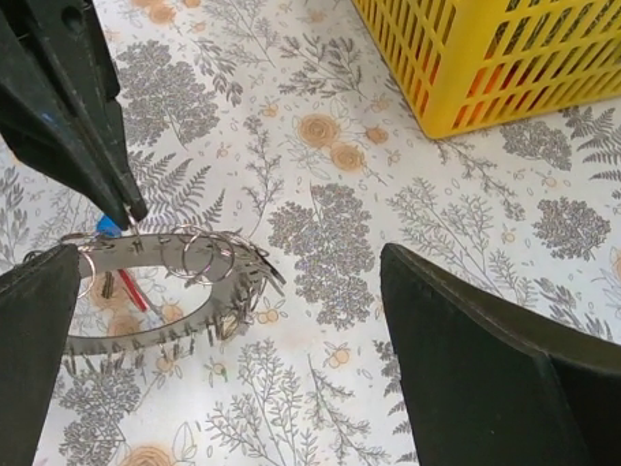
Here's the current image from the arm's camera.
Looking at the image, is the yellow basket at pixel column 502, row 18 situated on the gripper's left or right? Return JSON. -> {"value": "right"}
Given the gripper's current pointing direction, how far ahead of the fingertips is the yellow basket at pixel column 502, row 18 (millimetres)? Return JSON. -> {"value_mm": 228}
